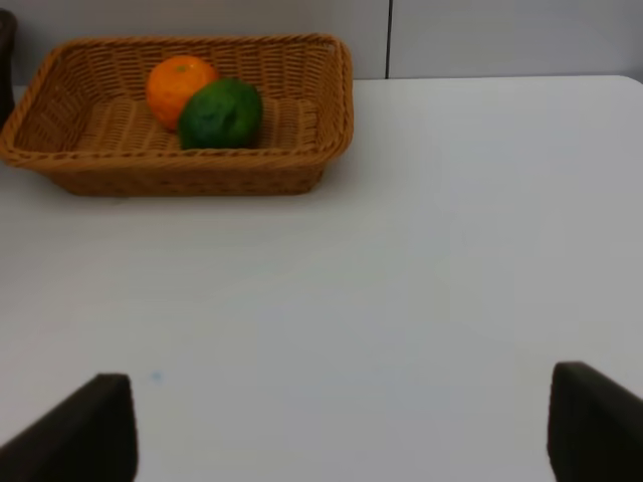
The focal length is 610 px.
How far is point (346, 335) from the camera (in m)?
0.447
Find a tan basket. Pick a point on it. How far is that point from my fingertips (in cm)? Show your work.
Where the fingertips would meet: at (336, 394), depth ≈ 12.0 cm
Tan basket: at (182, 180), depth ≈ 52.6 cm
Ahead = object depth − fingertip depth = 52.6 − 12.0 = 40.6 cm
Right of the fingertips ≈ -12.4 cm
Down from the fingertips ≈ -8.3 cm
Straight-line distance = √(ahead² + right² + down²) = √(40.6² + (-12.4)² + (-8.3)²) = 43.3 cm
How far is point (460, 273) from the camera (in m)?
0.484
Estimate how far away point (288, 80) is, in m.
0.641
